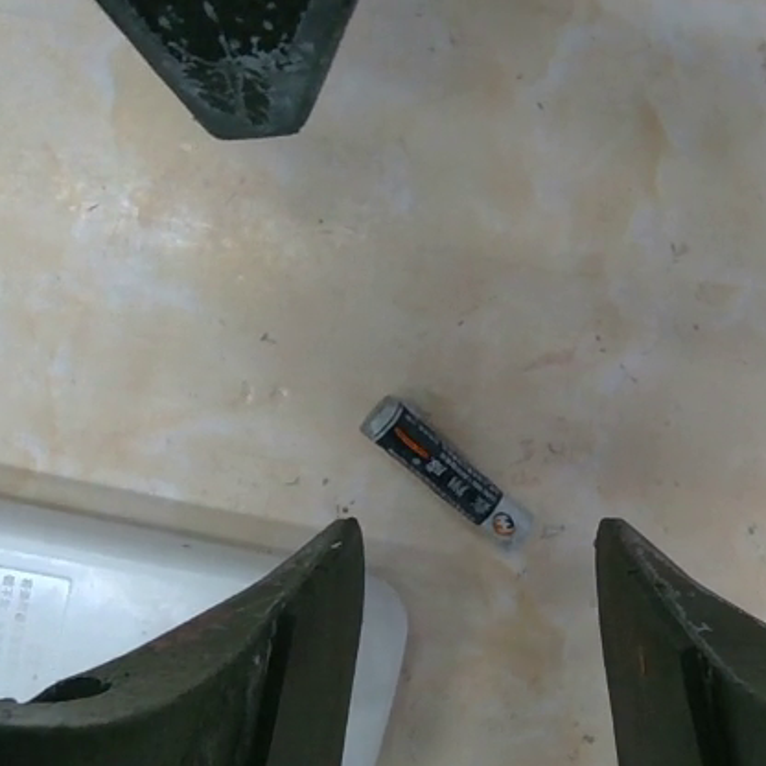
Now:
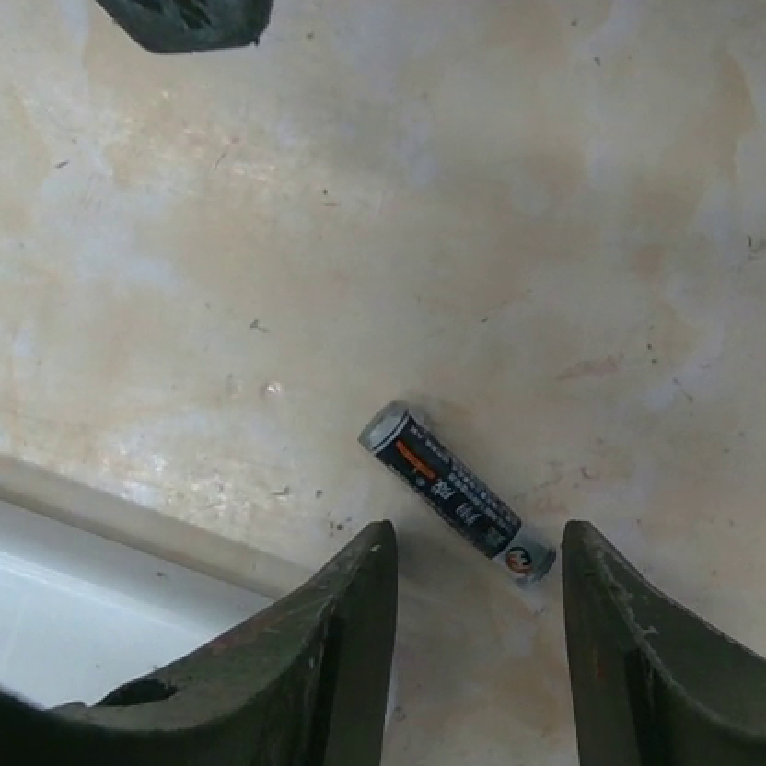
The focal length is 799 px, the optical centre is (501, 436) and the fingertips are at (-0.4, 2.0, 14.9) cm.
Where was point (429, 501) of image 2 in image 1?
[424, 478]
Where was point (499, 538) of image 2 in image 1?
[486, 506]
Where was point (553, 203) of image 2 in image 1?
[512, 222]
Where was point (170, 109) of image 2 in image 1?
[186, 158]
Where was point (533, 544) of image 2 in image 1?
[514, 510]
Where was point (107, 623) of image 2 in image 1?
[152, 599]
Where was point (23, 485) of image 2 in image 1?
[61, 492]
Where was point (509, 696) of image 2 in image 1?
[499, 653]
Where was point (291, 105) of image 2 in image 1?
[289, 151]
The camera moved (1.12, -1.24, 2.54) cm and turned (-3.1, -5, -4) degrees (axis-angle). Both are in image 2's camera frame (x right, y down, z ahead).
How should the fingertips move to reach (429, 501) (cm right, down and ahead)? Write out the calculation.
Same point in image 1: (424, 478)
Lens distortion: small
With the camera's turn undone = (424, 478) rotated by (3.1, 5, 4) degrees = (493, 432)
Shift in y = 432 - 501 = -69 px
Pixels from centre = 432 - 436 = -4 px
Depth = (focal length * move down - pixels from centre * move ahead) / shift = (799 * (-1.24) - (-4) * 2.54) / (-69) = (-990.76 - (-10.16)) / (-69) = -980.6 / (-69) = 14.2 cm
Right of the camera = (x - centre x) * depth / focal length = (429 - 501) * 14.2 / 799 = -1.3 cm
Down from the camera = (y - centre y) * depth / focal length = (501 - 436) * 14.2 / 799 = 1.2 cm
Offset = (right, down, depth) - fingertips = (-1.3, 1.2, 14.2) - (-0.4, 2.0, 14.9) = (-0.9, -0.8, -0.7) cm
Between the fingers? maybe
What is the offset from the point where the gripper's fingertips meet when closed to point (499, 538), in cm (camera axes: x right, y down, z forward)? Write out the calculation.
Same point in image 1: (486, 506)
Lens distortion: small
With the camera's turn undone = (486, 506) rotated by (3.1, 5, 4) degrees = (552, 464)
Shift in y = 464 - 538 = -74 px
Pixels from centre = 464 - 436 = 28 px
Depth = (focal length * move down - pixels from centre * move ahead) / shift = (799 * (-1.24) - 28 * 2.54) / (-74) = (-990.76 - 71.12) / (-74) = -1061.88 / (-74) = 14.3 cm
Right of the camera = (x - centre x) * depth / focal length = (499 - 501) * 14.3 / 799 = 0.0 cm
Down from the camera = (y - centre y) * depth / focal length = (538 - 436) * 14.3 / 799 = 1.8 cm
Offset = (right, down, depth) - fingertips = (0.0, 1.8, 14.3) - (-0.4, 2.0, 14.9) = (0.4, -0.2, -0.6) cm
Between the fingers? yes
